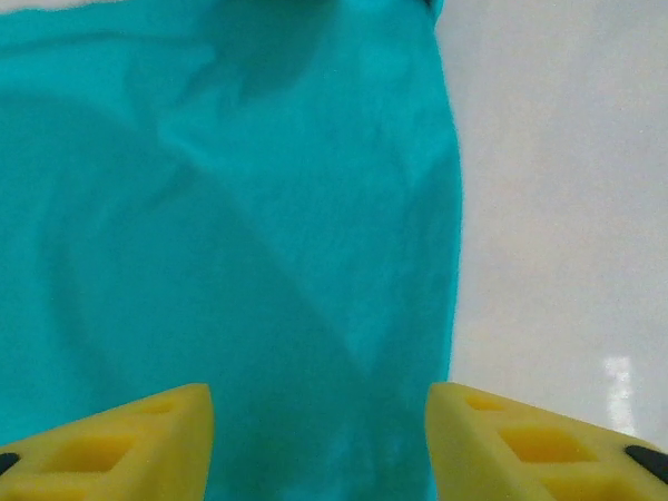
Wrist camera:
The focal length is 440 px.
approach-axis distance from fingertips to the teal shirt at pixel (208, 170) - 3.3 in
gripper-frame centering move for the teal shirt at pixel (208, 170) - 1.5 in left and 1.1 in up
